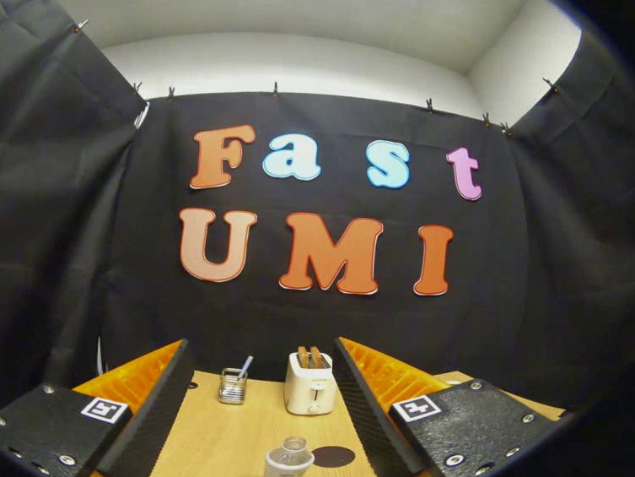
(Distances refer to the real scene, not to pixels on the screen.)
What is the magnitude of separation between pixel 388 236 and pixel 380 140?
486 mm

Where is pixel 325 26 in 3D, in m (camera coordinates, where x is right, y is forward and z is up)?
(0.197, 1.695, 2.060)

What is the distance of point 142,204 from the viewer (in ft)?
2.94

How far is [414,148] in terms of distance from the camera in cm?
111.6

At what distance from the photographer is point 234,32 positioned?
169.2 centimetres

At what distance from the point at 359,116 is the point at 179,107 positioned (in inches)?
34.45

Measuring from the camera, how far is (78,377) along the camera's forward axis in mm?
542

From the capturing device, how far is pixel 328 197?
99.6cm

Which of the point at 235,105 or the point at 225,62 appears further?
the point at 225,62

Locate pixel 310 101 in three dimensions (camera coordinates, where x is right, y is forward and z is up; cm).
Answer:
(-0.4, 115.5, 73.2)

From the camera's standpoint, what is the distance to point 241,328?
2.805 feet

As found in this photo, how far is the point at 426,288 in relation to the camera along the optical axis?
3.137 feet

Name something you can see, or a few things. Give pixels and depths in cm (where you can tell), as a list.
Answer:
- dark round coaster (335,456)
- wooden table (223,454)
- small clear bottle (285,469)
- small glass holder (233,387)
- white toaster (309,384): 52.7 cm

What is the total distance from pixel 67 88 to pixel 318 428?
4.491ft

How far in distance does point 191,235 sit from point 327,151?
25.48 inches

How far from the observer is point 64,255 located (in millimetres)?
596

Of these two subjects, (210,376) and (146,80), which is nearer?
(210,376)

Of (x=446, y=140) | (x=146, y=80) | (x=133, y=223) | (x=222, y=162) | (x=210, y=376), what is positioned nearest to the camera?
(x=210, y=376)
